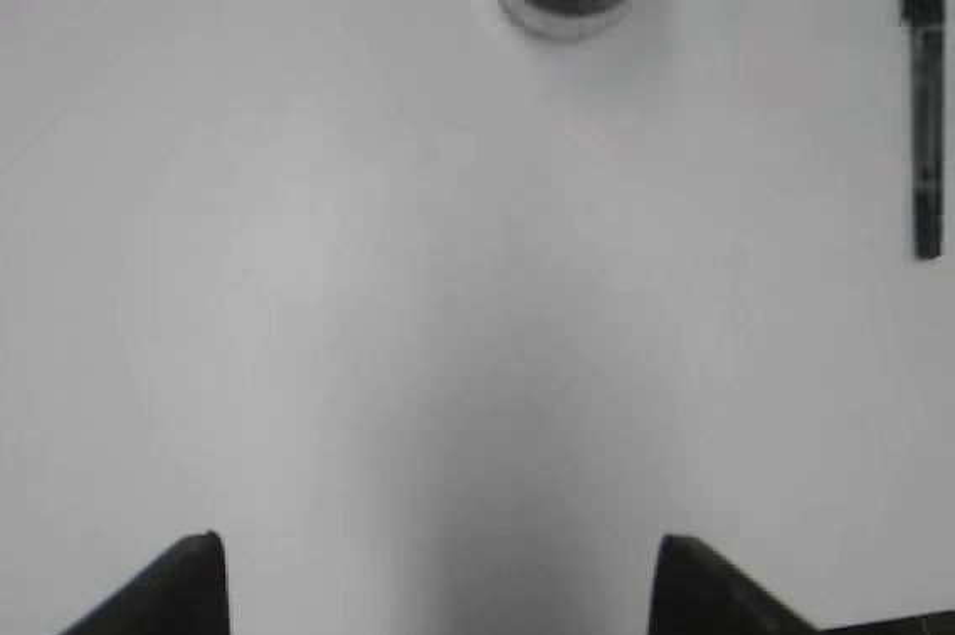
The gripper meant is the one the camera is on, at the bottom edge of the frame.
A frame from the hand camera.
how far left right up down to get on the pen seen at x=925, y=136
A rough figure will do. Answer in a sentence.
In the wrist camera view, aligning the jaws with the pen seen at x=925, y=136 takes a move of 20 cm to the right and 4 cm up.
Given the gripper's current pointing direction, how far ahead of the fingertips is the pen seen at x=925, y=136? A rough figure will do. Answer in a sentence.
The gripper's remaining advance to be level with the pen seen at x=925, y=136 is 25 cm.
